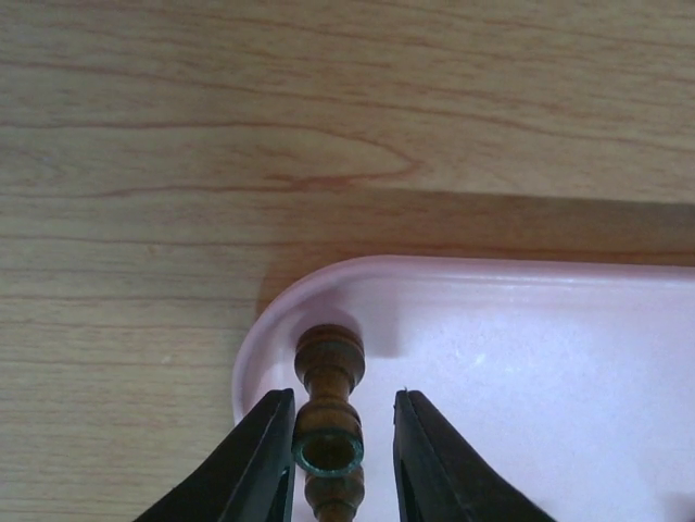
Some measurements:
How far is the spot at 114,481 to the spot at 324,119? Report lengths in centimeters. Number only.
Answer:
12.3
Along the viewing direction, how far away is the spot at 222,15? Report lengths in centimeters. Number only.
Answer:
7.7
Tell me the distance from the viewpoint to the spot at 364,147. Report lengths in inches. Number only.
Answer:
3.5
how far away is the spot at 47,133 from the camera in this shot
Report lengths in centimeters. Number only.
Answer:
8.5
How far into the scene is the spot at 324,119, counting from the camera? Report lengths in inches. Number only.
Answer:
3.4
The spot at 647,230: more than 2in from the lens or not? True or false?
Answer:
True.
